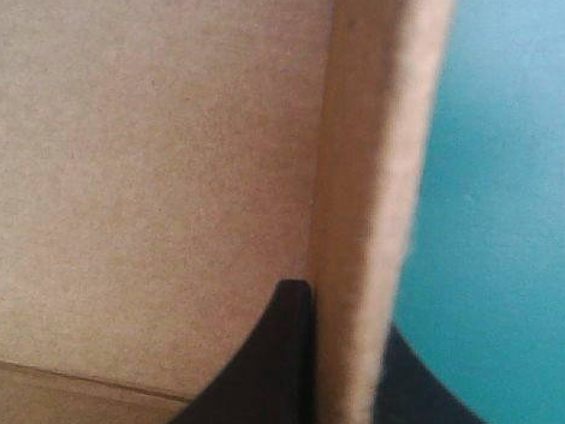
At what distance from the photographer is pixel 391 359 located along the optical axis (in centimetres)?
8.9

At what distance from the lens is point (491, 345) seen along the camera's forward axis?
0.17 meters

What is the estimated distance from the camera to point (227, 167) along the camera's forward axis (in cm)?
16.1

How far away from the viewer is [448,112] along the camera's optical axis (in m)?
0.15

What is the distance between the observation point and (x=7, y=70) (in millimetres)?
159

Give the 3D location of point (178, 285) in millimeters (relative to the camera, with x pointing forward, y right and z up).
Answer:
(175, -30, -21)

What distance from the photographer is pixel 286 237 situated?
166 mm

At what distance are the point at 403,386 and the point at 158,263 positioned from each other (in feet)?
0.35

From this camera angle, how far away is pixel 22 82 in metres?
0.16

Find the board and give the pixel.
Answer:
[385, 171]

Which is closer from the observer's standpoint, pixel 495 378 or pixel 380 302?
pixel 380 302

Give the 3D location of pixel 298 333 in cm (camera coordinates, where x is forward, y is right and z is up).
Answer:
(9.6, 0.3, -1.9)

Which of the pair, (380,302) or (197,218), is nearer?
(380,302)

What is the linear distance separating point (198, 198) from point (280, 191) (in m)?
0.02

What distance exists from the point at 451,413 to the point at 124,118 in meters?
0.12

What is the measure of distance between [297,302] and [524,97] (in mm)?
80

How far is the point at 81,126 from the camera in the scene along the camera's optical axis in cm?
16.2
